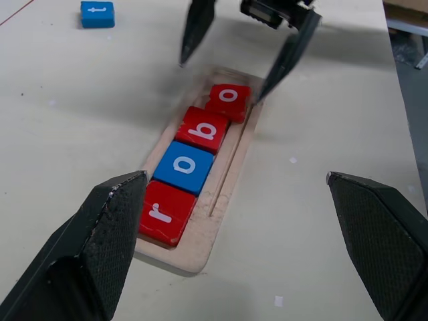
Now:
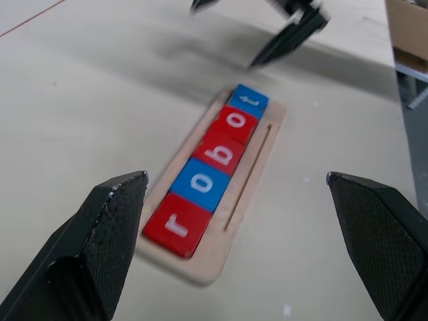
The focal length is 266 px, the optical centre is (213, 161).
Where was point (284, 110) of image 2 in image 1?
hidden
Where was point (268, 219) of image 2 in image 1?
[256, 199]
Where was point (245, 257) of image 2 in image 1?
[234, 241]
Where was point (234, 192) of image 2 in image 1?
[218, 175]
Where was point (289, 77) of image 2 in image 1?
[272, 50]
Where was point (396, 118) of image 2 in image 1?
[391, 78]
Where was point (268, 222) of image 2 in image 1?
[257, 202]
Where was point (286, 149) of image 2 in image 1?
[272, 125]
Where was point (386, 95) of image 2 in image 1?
[379, 55]
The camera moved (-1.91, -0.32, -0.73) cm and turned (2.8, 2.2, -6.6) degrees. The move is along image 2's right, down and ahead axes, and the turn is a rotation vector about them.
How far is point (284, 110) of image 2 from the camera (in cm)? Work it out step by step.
Match in image 1: hidden, so can't triangulate
Depth ≈ 24.2 cm
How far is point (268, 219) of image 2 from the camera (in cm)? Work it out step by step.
Match in image 1: (256, 199)
Lens distortion: small
Without the rotation = (256, 199) rotated by (-2.8, -2.2, 6.6) degrees = (241, 216)
Parallax in x = 241 − 268 = -27 px
Pixels from centre = 241 − 213 = 28 px
Depth = (focal length × move right − pixels from centre × move ahead) ÷ parallax = (266 × (-1.91) − 28 × (-0.73)) ÷ (-27) = (-508.06 − (-20.44)) ÷ (-27) = -487.62 ÷ (-27) = 18.1 cm
